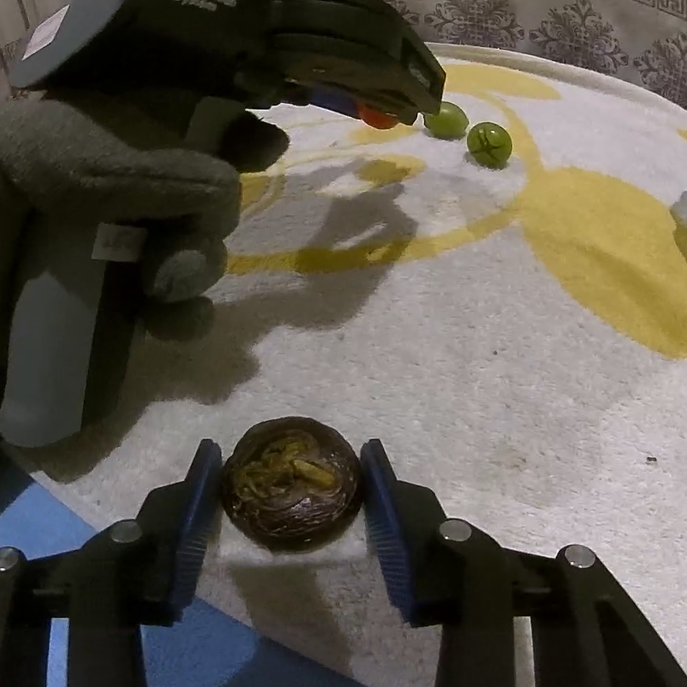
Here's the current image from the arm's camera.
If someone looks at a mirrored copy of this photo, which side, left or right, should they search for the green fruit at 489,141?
Left.
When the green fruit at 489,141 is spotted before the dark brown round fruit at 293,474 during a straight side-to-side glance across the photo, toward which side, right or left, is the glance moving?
Left.
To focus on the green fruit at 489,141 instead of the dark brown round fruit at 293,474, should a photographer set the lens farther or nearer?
Farther.
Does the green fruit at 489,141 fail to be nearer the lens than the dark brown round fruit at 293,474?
Yes.
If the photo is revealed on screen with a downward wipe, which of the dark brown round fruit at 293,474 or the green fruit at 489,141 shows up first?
The green fruit.
